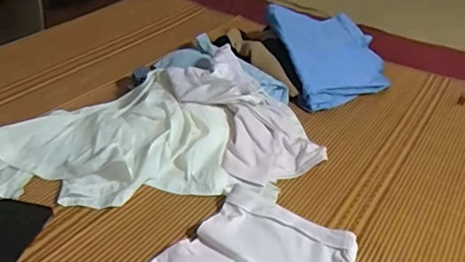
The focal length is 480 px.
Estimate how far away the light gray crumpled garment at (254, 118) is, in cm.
82.2
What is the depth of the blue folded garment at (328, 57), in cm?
107.1
